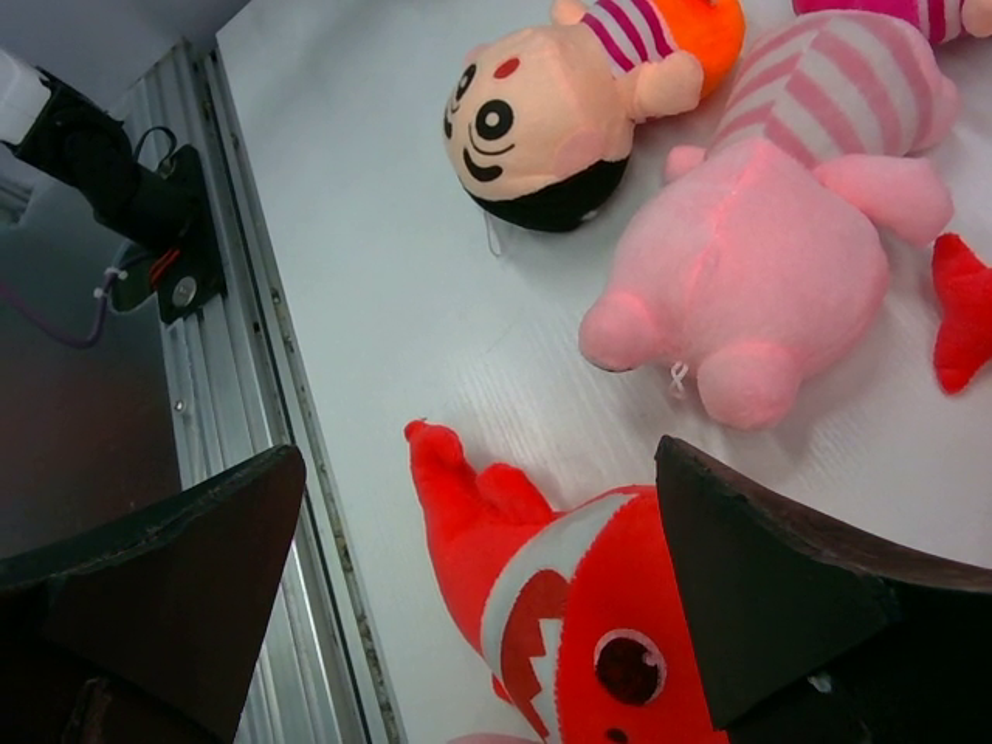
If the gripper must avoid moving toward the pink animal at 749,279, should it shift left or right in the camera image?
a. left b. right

a

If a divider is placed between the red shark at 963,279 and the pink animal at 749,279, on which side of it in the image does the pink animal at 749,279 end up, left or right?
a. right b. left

b

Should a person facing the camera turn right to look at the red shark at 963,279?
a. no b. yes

a

